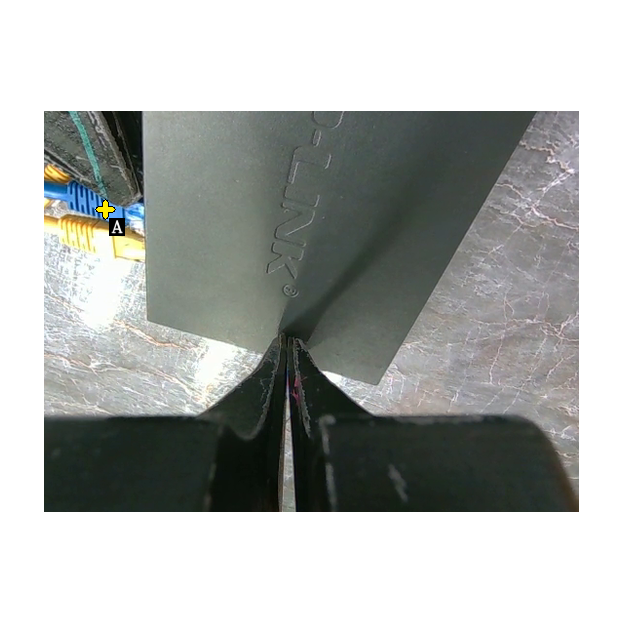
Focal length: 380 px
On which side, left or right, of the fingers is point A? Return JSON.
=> {"result": "left"}
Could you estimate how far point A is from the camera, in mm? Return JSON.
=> {"result_mm": 136}
